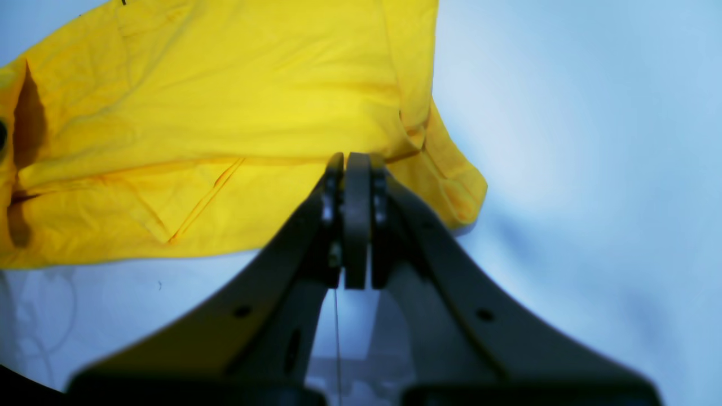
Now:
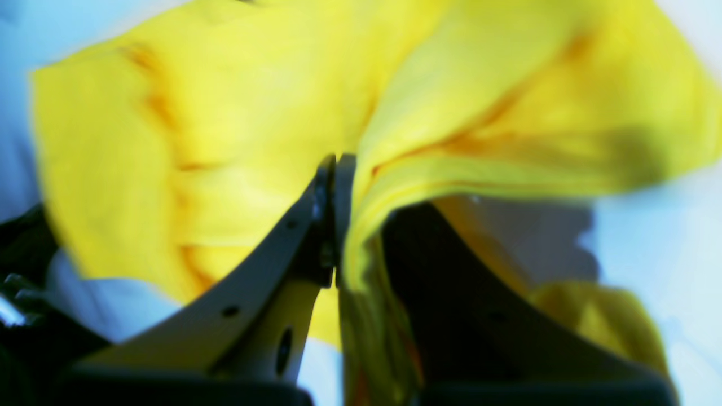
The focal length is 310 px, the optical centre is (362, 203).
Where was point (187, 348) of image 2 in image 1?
on the gripper
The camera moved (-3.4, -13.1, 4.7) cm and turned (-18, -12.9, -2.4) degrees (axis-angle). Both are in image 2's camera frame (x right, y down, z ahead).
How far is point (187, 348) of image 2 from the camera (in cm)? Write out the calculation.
Match in image 1: it moves with the camera, so can't triangulate
Depth by eye: about 4.9 cm
